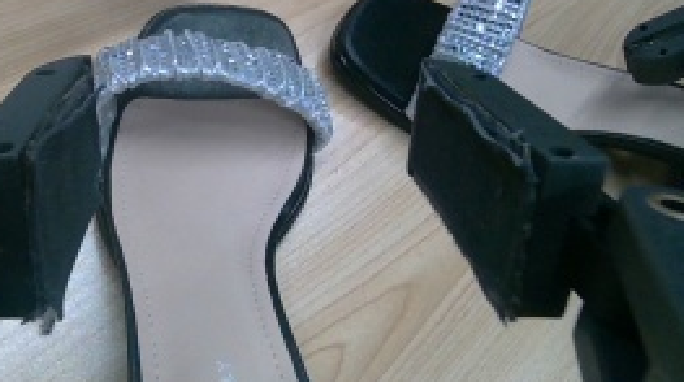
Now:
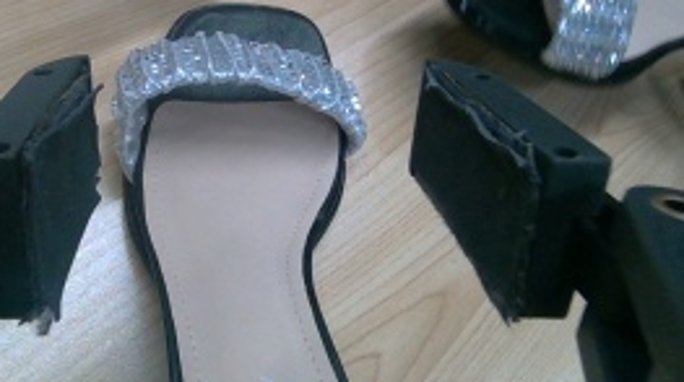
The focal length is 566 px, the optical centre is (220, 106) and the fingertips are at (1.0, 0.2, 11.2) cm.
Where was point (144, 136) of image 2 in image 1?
[113, 132]
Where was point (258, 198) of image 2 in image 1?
[224, 193]
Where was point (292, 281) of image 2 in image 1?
[254, 274]
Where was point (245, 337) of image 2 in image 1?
[204, 327]
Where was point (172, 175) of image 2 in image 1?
[141, 169]
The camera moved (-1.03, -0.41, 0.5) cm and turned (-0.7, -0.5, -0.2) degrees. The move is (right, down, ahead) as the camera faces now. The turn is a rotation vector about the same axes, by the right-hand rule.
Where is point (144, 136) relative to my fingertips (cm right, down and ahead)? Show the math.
In image 1: (113, 132)
Lens distortion: small
With the camera's turn undone = (113, 132) rotated by (0.7, 0.5, 0.2) degrees = (118, 125)
Disparity in x = 118 - 144 = -26 px
Pixels from centre = 118 - 220 = -102 px
Depth = (focal length * move right - pixels from centre * move ahead) / disparity = (566 * (-1.03) - (-102) * 0.5) / (-26) = (-582.98 - (-51)) / (-26) = -531.98 / (-26) = 20.5 cm
Right of the camera = (x - centre x) * depth / focal length = (144 - 220) * 20.5 / 566 = -2.8 cm
Down from the camera = (y - centre y) * depth / focal length = (136 - 106) * 20.5 / 566 = 1.1 cm
From the fingertips = (right, down, depth) - fingertips = (-2.8, 1.1, 20.5) - (1.0, 0.2, 11.2) = (-3.8, 0.9, 9.3) cm
Between the fingers? no
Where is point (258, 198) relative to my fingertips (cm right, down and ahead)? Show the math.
In image 1: (224, 193)
Lens distortion: small
With the camera's turn undone = (224, 193) rotated by (0.7, 0.5, 0.2) degrees = (229, 186)
Disparity in x = 229 - 258 = -29 px
Pixels from centre = 229 - 220 = 9 px
Depth = (focal length * move right - pixels from centre * move ahead) / disparity = (566 * (-1.03) - 9 * 0.5) / (-29) = (-582.98 - 4.5) / (-29) = -587.48 / (-29) = 20.3 cm
Right of the camera = (x - centre x) * depth / focal length = (258 - 220) * 20.3 / 566 = 1.4 cm
Down from the camera = (y - centre y) * depth / focal length = (198 - 106) * 20.3 / 566 = 3.3 cm
From the fingertips = (right, down, depth) - fingertips = (1.4, 3.3, 20.3) - (1.0, 0.2, 11.2) = (0.4, 3.1, 9.1) cm
Between the fingers? no
